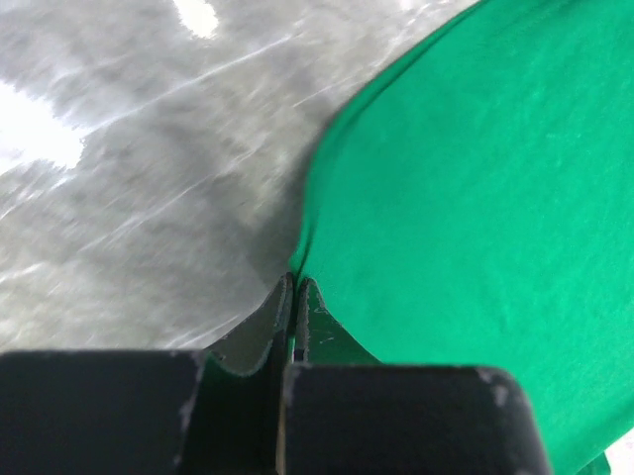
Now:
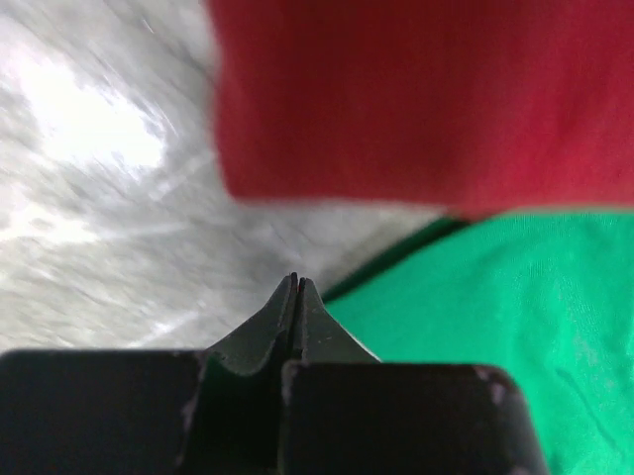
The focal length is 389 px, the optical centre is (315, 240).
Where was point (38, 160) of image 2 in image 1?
out of view
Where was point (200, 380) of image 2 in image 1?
on the gripper
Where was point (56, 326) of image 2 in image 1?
[145, 13]
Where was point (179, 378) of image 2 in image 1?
on the gripper
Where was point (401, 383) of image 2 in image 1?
on the gripper
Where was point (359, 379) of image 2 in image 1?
on the gripper
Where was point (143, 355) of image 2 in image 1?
on the gripper
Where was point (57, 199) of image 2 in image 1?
out of view
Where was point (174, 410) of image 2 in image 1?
on the gripper
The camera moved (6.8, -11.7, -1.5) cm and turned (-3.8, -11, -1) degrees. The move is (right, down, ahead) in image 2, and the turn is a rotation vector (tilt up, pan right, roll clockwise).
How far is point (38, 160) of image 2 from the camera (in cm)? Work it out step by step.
Match in image 1: out of view, so can't triangulate
Depth by eye: about 11.5 cm
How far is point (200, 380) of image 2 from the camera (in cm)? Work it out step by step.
Match in image 1: it moves with the camera, so can't triangulate
Depth by eye: about 3.6 cm
